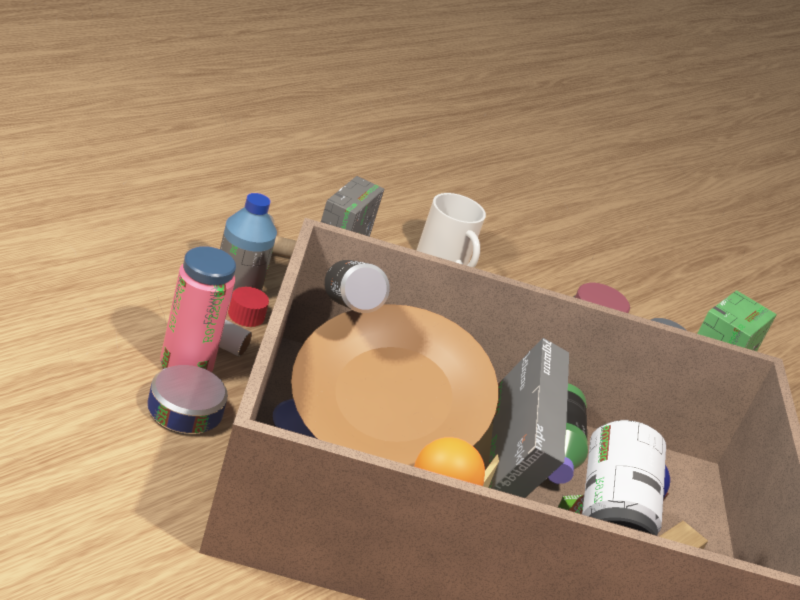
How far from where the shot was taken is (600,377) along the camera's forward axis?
5.158ft

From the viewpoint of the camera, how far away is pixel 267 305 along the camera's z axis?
1.593 m

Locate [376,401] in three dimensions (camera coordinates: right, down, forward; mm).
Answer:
(-25, 109, 1375)

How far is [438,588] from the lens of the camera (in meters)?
1.256

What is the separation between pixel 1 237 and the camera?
1.604 meters

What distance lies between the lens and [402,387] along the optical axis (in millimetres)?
1391

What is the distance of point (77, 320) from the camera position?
1.510 m

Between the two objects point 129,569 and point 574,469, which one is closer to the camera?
point 129,569

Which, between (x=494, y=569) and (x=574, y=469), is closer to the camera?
(x=494, y=569)

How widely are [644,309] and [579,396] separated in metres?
0.390

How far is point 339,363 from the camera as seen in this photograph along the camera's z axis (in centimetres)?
140.2

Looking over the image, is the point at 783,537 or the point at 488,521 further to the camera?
the point at 783,537

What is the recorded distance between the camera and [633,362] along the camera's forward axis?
155.6 cm

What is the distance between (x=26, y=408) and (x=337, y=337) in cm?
34.2

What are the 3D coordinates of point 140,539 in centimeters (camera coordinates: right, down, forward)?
(-25.5, 23.6, 125.7)

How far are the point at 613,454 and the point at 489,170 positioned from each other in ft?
3.113

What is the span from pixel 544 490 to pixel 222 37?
115.9 centimetres
